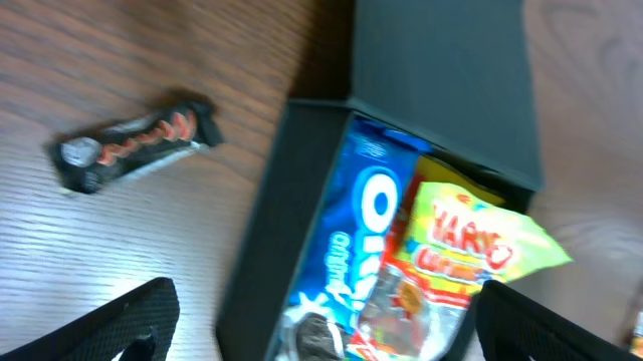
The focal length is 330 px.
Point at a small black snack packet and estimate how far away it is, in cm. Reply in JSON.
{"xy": [113, 151], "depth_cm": 17.2}
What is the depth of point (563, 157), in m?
0.43
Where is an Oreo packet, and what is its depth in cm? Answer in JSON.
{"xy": [383, 150], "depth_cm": 17.6}
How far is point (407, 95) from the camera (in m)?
0.18
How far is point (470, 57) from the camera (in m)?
0.24
